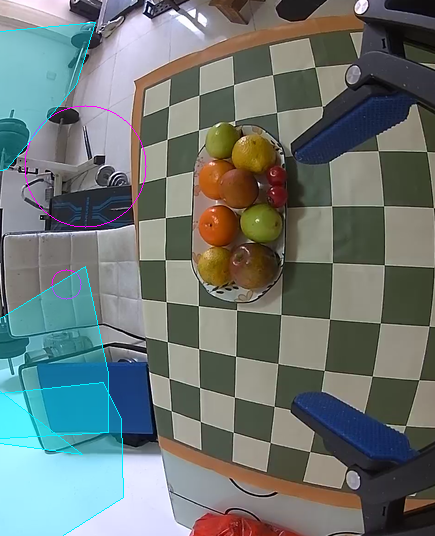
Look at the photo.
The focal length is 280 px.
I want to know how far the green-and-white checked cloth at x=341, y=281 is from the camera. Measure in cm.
Looks like 36.5 centimeters.
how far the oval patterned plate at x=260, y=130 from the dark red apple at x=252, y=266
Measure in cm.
Around 20.5 centimeters.
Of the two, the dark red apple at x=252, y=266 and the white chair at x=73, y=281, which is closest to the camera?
The dark red apple, it seems.
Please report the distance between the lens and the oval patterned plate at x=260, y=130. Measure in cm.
I'd estimate 38.6 centimeters.
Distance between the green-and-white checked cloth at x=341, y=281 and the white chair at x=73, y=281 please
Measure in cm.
About 100.3 centimeters, straight-line.
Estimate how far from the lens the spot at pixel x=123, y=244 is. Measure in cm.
Looks like 102.7 centimeters.
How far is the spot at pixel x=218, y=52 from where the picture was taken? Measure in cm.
It's 44.0 centimeters away.
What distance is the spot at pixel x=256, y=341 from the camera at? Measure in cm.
I'd estimate 43.7 centimeters.
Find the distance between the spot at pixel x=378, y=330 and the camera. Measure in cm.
Roughly 33.8 centimeters.
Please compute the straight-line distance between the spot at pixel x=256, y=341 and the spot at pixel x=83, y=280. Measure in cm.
roughly 87.6 centimeters
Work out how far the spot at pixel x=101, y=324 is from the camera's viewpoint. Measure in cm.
That's 112.4 centimeters.
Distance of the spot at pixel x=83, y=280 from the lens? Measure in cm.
Close to 106.3 centimeters.
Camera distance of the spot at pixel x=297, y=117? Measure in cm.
About 38.1 centimeters.
